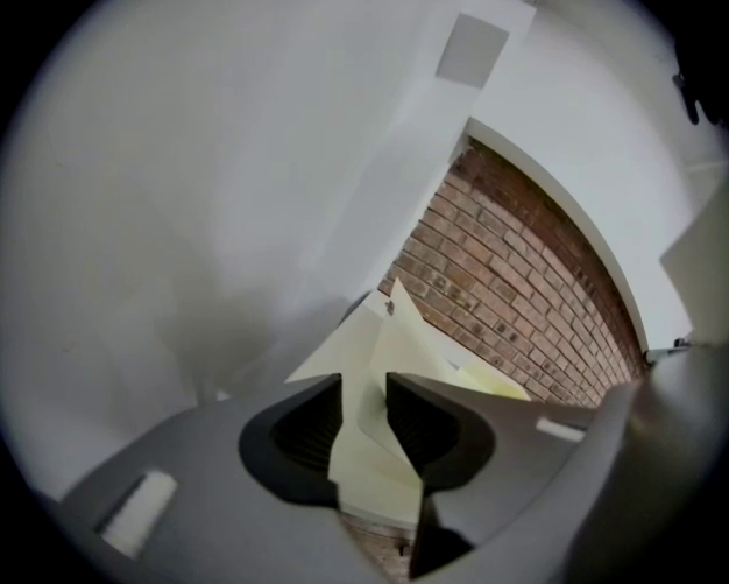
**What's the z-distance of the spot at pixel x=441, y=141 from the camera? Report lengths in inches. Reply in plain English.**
The z-distance from the camera to the spot at pixel x=441, y=141 is 15 inches.

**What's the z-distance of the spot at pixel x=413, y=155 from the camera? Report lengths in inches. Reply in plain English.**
The z-distance from the camera to the spot at pixel x=413, y=155 is 15 inches.

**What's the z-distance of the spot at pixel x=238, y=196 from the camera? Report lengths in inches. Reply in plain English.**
The z-distance from the camera to the spot at pixel x=238, y=196 is 7 inches.

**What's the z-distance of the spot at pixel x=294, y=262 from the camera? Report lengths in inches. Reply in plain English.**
The z-distance from the camera to the spot at pixel x=294, y=262 is 14 inches.

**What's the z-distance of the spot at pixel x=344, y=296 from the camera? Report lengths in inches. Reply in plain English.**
The z-distance from the camera to the spot at pixel x=344, y=296 is 22 inches.

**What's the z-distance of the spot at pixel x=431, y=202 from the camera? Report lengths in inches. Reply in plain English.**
The z-distance from the camera to the spot at pixel x=431, y=202 is 22 inches.

